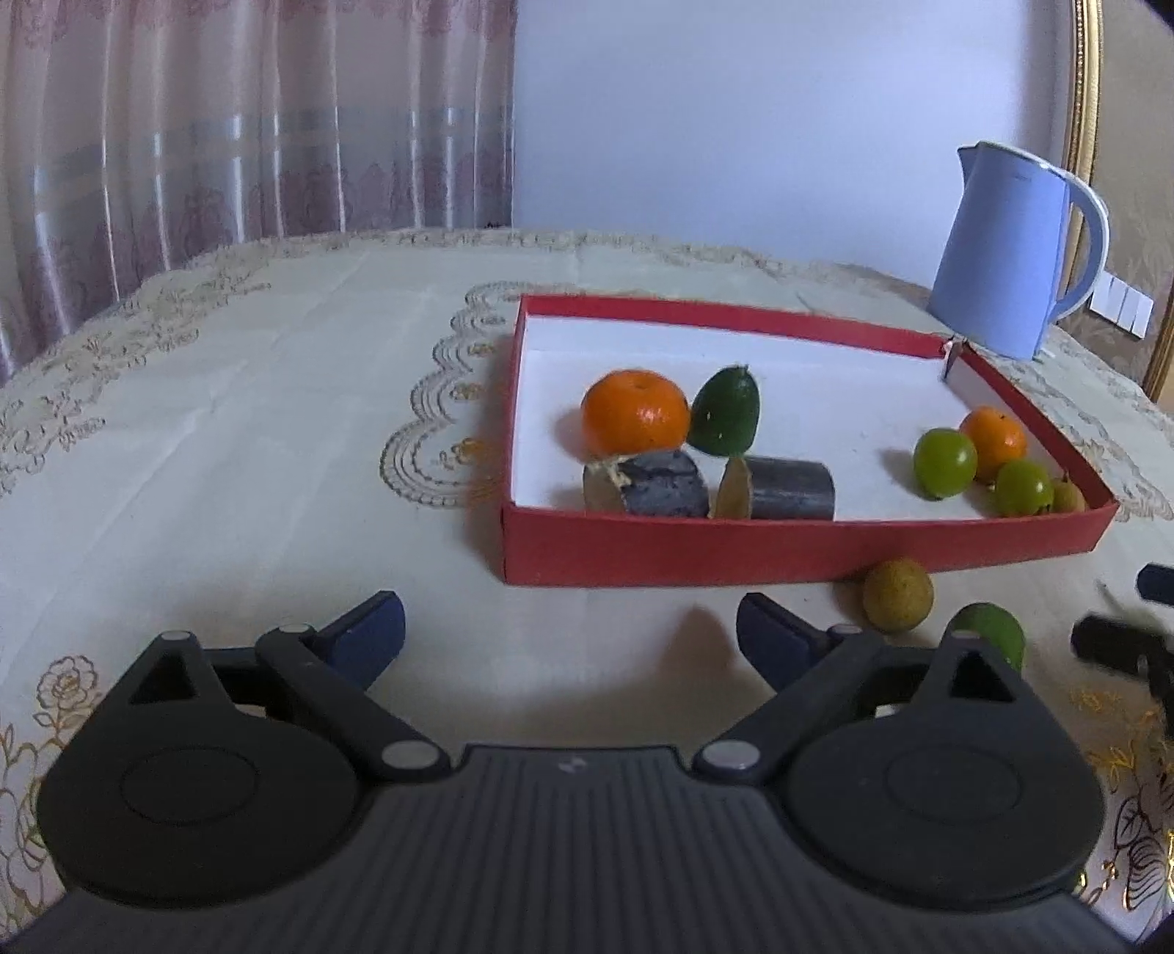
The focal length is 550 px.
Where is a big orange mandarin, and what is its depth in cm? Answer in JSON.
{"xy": [636, 422], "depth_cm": 20.7}
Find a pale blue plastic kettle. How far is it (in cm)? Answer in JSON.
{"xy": [1015, 249], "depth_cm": 39.7}
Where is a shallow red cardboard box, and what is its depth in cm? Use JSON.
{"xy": [734, 551], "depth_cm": 16.1}
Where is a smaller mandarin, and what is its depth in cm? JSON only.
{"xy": [992, 442], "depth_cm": 22.3}
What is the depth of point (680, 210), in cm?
110.6
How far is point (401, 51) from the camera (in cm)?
78.6
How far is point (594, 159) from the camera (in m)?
1.108
